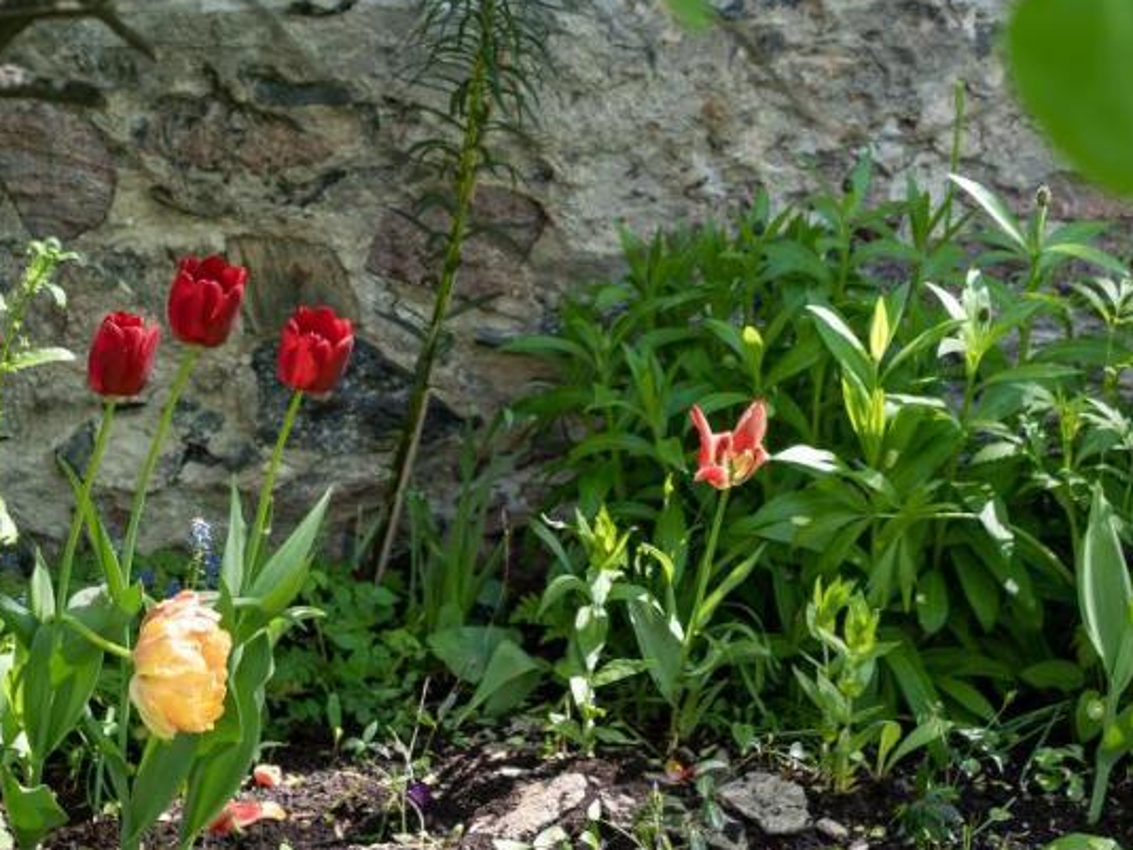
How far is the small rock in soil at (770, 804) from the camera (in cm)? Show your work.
Endpoints: (733, 778), (808, 829)
Actual size ≈ 10.0 cm
Apparent size = sqrt((808 - 733)^2 + (829 - 778)^2) = 91 px
Focal length ≈ 2180 px
Distance = focal length * actual size / apparent size = 2180 * 10.0 / 91 = 239.6 cm
